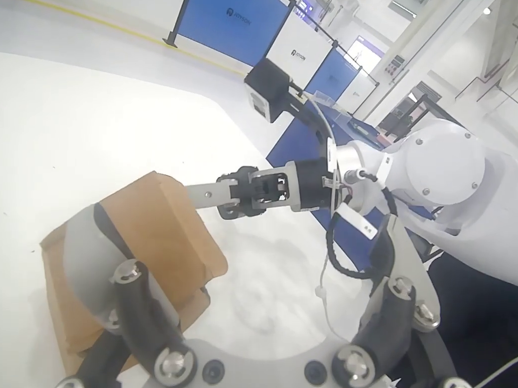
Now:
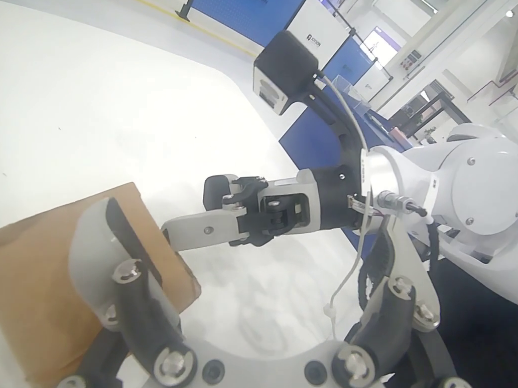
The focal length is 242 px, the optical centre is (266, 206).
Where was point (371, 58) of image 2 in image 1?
[355, 67]
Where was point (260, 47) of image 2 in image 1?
[248, 66]
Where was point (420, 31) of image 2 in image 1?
[401, 37]
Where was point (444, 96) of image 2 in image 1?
[427, 97]
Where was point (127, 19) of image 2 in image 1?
[117, 51]
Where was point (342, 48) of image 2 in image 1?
[326, 60]
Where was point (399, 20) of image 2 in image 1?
[379, 28]
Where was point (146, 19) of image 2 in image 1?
[136, 49]
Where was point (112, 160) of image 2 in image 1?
[104, 190]
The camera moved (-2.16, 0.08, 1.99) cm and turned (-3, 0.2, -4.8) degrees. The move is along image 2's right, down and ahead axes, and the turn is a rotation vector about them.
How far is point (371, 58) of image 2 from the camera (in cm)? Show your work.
Same point in image 1: (355, 67)
Lens distortion: small
Corrected for the turn = (355, 67) rotated by (3, -0.2, 4.8) degrees = (369, 58)
Shift in x = 369 - 371 = -2 px, too small to triangulate
Depth ~ 478.4 cm
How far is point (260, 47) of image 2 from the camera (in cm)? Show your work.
Same point in image 1: (248, 66)
Lens distortion: small
Corrected for the turn = (248, 66) rotated by (3, -0.2, 4.8) degrees = (259, 47)
Shift in x = 259 - 260 = -1 px, too small to triangulate
Depth ~ 352.5 cm
